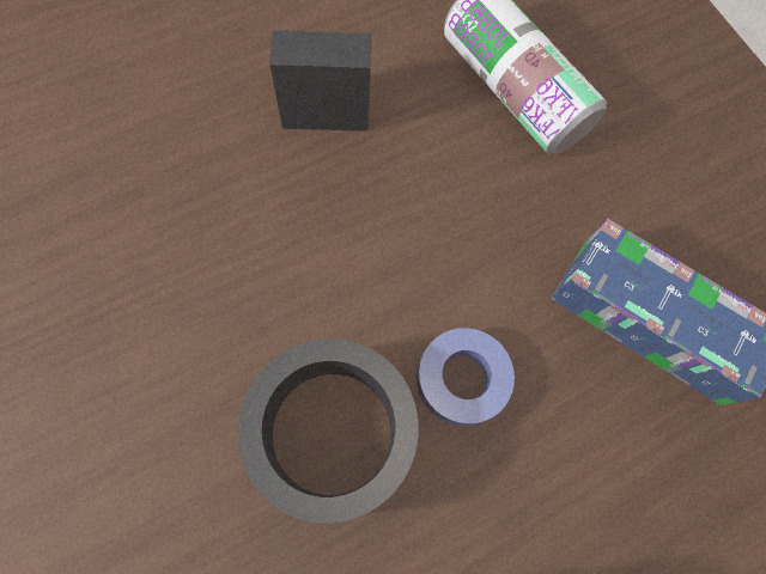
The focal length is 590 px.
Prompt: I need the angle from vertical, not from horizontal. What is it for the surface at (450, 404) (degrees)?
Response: around 90 degrees

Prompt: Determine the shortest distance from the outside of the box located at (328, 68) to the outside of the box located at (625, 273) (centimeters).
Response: around 18.2 cm

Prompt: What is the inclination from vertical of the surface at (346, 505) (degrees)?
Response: around 90 degrees

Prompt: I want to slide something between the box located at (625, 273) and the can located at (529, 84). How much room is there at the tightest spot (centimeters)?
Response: around 6.7 cm

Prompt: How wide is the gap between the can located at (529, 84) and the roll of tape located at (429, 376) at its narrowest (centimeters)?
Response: around 14.7 cm

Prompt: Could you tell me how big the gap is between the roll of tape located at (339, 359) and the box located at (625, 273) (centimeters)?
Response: around 12.7 cm

